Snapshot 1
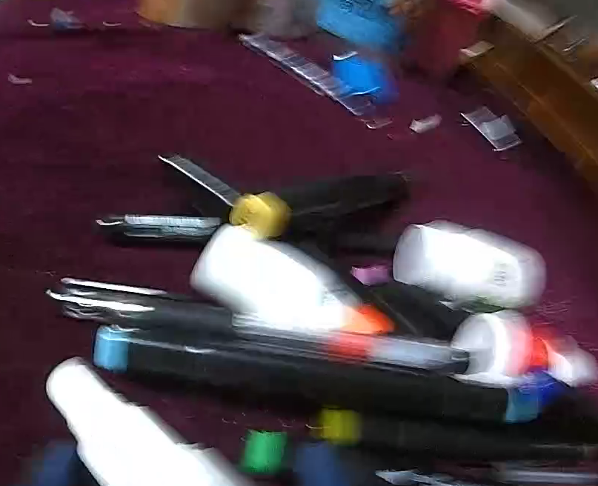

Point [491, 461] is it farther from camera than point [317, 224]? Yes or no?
no
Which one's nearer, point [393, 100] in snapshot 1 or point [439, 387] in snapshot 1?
point [439, 387] in snapshot 1
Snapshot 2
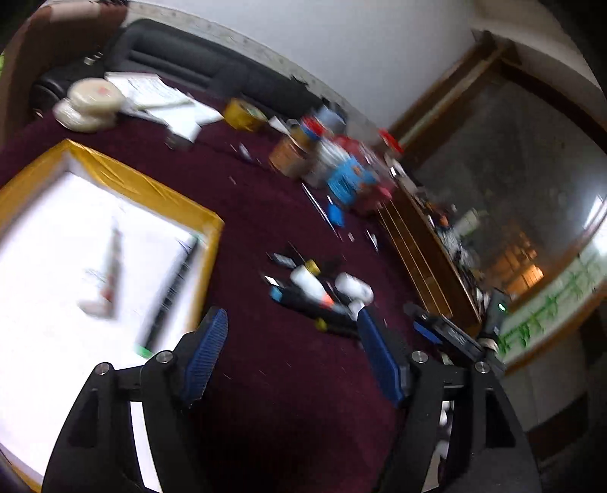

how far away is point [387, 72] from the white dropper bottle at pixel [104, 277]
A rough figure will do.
2047 mm
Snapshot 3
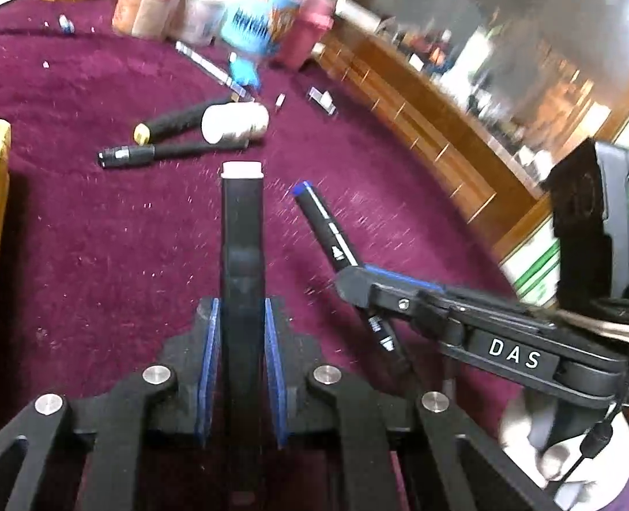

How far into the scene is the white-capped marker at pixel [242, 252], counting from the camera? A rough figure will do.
108 mm
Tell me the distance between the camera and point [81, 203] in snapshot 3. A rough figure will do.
183 mm
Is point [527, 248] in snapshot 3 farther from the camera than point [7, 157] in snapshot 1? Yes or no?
yes
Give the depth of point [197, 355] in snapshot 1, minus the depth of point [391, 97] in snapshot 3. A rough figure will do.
-925 mm
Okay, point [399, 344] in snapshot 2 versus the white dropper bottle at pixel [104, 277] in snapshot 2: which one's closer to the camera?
point [399, 344] in snapshot 2
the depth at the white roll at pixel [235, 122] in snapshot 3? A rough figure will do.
298 mm
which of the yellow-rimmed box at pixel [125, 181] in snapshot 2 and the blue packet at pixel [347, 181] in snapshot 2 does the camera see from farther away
the blue packet
